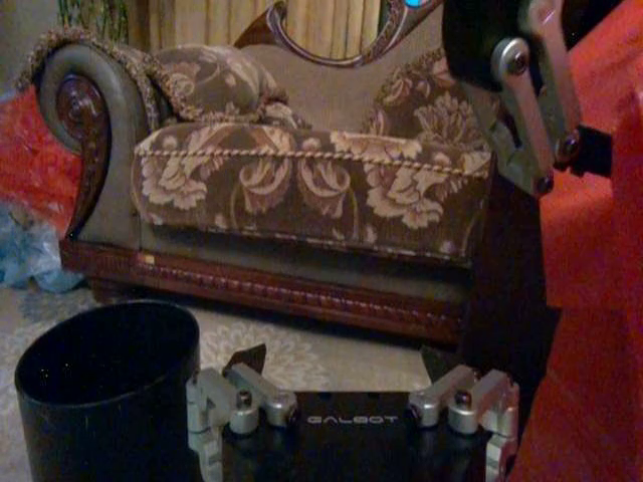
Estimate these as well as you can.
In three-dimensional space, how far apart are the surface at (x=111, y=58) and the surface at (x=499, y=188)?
Approximately 1014 mm.
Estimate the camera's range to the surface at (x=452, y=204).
Approximately 784 mm.
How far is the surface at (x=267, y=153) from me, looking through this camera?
Approximately 832 mm.
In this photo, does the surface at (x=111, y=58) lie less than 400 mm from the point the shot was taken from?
No.
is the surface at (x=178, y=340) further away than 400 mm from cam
Yes.
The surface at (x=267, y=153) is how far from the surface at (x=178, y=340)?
Approximately 416 mm.
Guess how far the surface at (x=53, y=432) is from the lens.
Approximately 370 mm.
